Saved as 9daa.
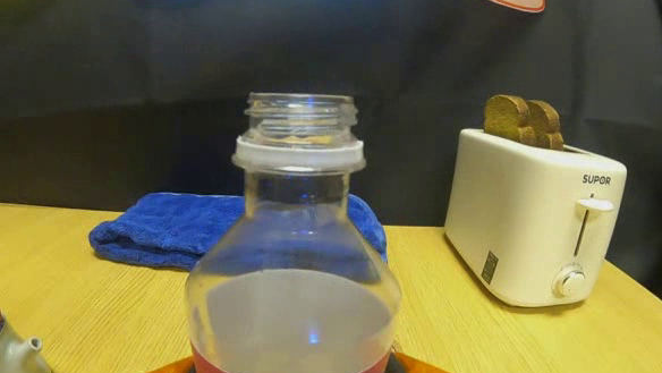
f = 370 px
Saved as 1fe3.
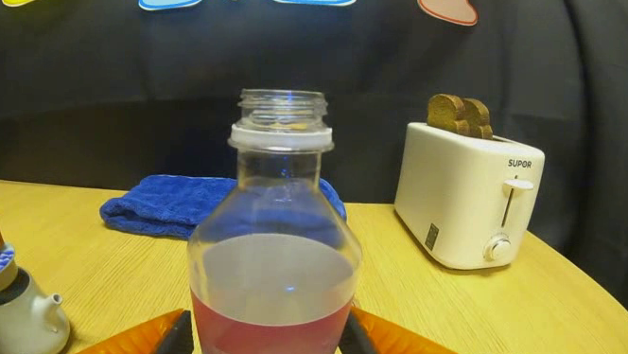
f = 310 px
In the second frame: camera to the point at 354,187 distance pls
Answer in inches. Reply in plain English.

The depth of the point at 354,187 is 20.7in.

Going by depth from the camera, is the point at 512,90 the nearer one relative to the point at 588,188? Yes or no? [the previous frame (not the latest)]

No

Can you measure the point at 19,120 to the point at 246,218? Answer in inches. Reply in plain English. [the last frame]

In the real scene, the point at 19,120 and the point at 246,218 are separated by 26.0in, point to point.

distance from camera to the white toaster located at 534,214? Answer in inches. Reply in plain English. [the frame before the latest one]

From the lens, the white toaster located at 534,214 is about 10.6in away.

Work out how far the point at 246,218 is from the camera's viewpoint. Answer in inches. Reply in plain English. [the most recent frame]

The point at 246,218 lies at roughly 3.1in from the camera.

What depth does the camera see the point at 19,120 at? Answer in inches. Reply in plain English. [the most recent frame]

The picture puts the point at 19,120 at a depth of 14.7in.

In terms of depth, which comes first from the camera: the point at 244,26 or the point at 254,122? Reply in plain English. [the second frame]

Between the point at 244,26 and the point at 254,122, the one closer to the camera is the point at 254,122.

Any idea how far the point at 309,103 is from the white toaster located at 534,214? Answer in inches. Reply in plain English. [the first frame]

The real-world distance between the point at 309,103 and the white toaster located at 534,214 is approximately 10.6in.

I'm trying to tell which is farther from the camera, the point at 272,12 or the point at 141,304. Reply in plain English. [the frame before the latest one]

Measured from the camera, the farther of the point at 272,12 and the point at 141,304 is the point at 272,12.

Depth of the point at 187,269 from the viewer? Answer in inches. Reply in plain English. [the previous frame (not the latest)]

Seen from the camera, the point at 187,269 lies at a depth of 13.2in.

